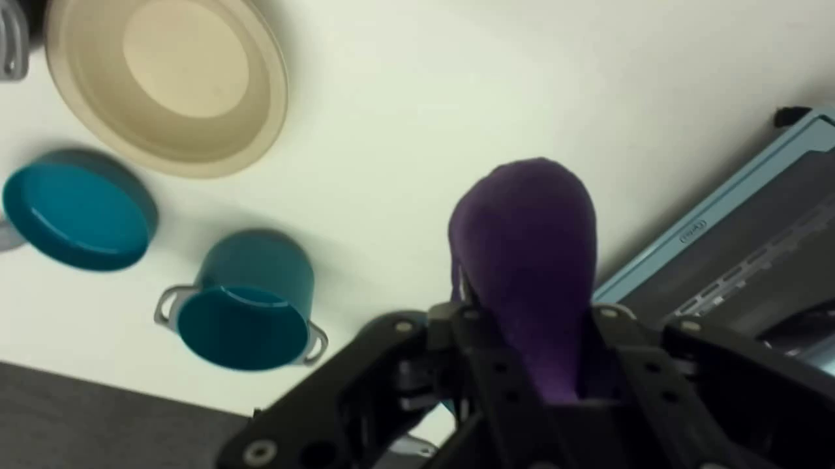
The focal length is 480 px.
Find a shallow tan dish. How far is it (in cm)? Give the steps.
Pixel: (166, 66)
Edges: (58, 88), (286, 88)
Size in the image = 286 - 58 = 228 px
Actual size ≈ 15.6 cm
Depth = focal length * actual size / size in the image = 480 * 15.6 / 228 = 32.8 cm
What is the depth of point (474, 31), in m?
0.357
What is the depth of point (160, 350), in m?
0.550
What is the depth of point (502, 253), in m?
0.140
